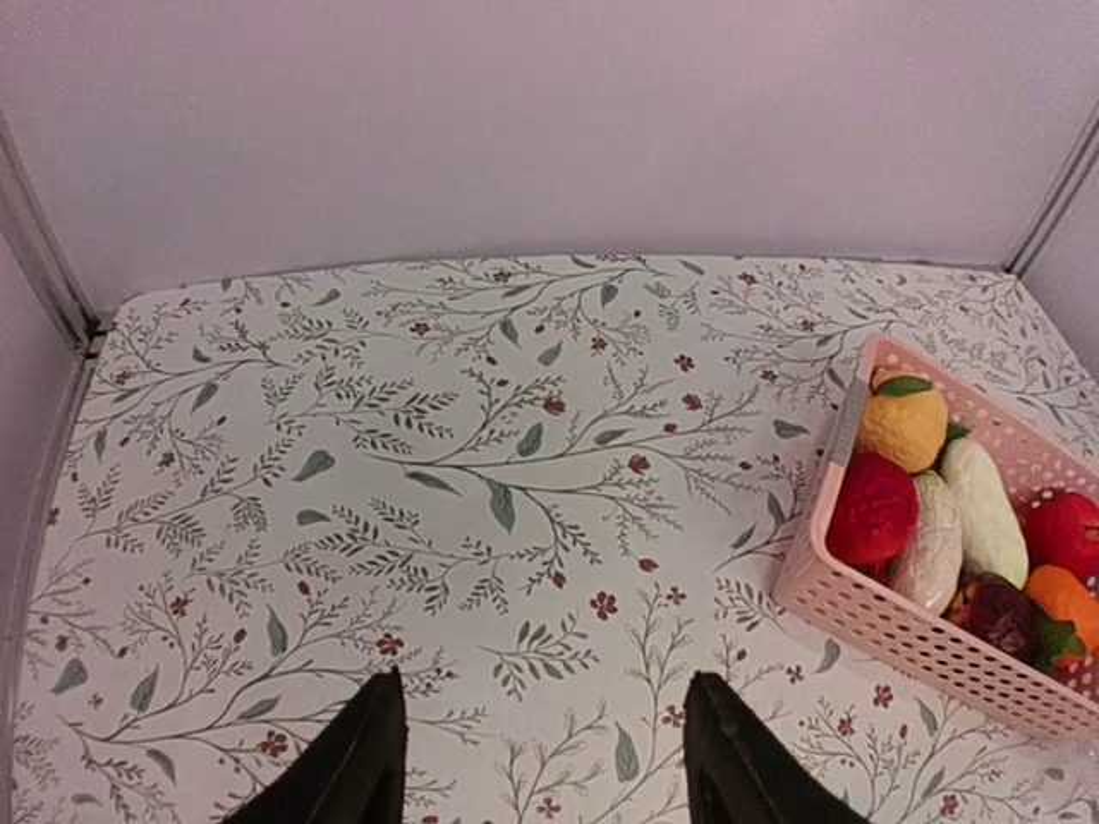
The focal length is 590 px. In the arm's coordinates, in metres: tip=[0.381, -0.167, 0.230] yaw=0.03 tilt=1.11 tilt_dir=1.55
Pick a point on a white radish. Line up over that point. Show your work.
White radish: at (924, 574)
Spot straight below the gripper: (500, 763)
Offset right in the image ≈ 0.257 m
Offset up in the image ≈ 0.086 m
Image right, in the arm's axes = (cos(yaw), sin(yaw)) = (cos(0.03), sin(0.03)) = (1.000, 0.030)
Image up, in the arm's axes = (-sin(yaw), cos(yaw)) = (-0.030, 1.000)
Move = offset right · image right + offset up · image up = 0.257 · (1.000, 0.030) + 0.086 · (-0.030, 1.000) = (0.254, 0.094) m
Target = tip + move = (0.381, -0.167) + (0.254, 0.094) = (0.635, -0.073) m
Distance to move = √(0.254² + 0.094²) = 0.271 m
Lined up before the move (within 0.02 m)? 0.271 ≥ 0.02, so no
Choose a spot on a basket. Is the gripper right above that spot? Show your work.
Basket: at (818, 587)
Spot straight below the gripper: (500, 763)
Offset right in the image ≈ 0.177 m
Offset up in the image ≈ 0.086 m
Image right, in the arm's axes = (cos(yaw), sin(yaw)) = (cos(0.03), sin(0.03)) = (1.000, 0.030)
Image up, in the arm's axes = (-sin(yaw), cos(yaw)) = (-0.030, 1.000)
Move = offset right · image right + offset up · image up = 0.177 · (1.000, 0.030) + 0.086 · (-0.030, 1.000) = (0.174, 0.091) m
Target = tip + move = (0.381, -0.167) + (0.174, 0.091) = (0.555, -0.076) m
Distance to move = √(0.174² + 0.091²) = 0.196 m
Lined up (within 0.02 m)? 0.196 ≥ 0.02, so no
